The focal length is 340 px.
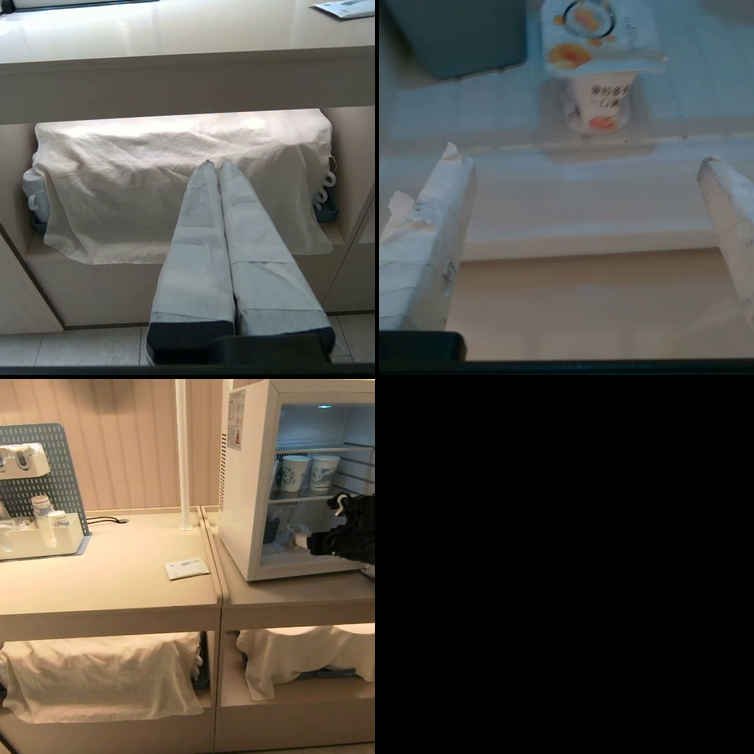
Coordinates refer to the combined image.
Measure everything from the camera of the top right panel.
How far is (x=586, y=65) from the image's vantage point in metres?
0.189

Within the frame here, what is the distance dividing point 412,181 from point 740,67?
25.3 centimetres

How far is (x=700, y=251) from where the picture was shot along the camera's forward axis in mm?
246

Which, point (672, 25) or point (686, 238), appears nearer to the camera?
point (686, 238)

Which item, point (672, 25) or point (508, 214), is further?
point (672, 25)

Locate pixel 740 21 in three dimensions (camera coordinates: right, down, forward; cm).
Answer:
(14.4, -13.8, 28.0)

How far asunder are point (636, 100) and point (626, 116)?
0.064ft

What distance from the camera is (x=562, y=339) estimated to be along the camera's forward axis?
0.221 m

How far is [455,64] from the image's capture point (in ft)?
0.828

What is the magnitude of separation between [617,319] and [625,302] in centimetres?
1.2

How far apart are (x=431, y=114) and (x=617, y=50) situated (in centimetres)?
14.2

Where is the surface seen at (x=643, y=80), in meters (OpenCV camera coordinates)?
(0.057, -0.079, 0.249)

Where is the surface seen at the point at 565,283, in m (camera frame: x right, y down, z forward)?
(-0.001, 0.067, 0.237)

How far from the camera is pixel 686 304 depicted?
0.230 metres

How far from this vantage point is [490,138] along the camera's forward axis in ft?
0.775

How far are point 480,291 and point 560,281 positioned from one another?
0.057m

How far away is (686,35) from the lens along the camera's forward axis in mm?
271

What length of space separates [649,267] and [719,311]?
0.053m

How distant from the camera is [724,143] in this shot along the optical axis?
8.95 inches

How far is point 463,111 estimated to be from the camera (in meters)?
0.249
